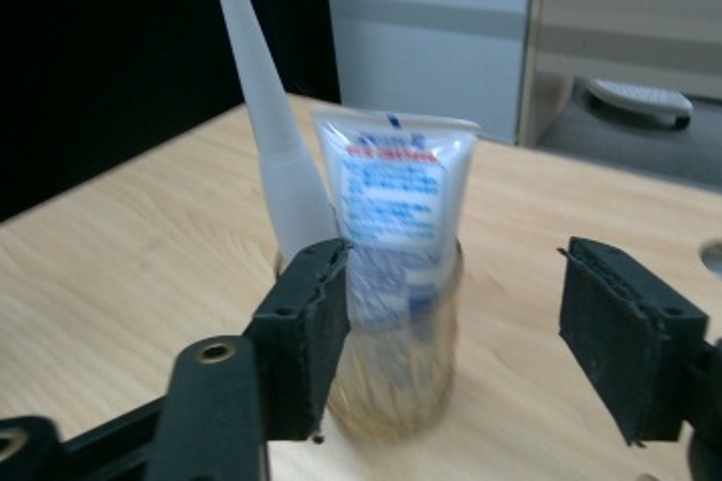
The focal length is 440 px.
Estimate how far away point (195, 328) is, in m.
0.29
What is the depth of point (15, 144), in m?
1.01
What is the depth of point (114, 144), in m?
1.19
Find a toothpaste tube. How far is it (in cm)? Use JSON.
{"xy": [395, 156], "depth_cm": 14.0}
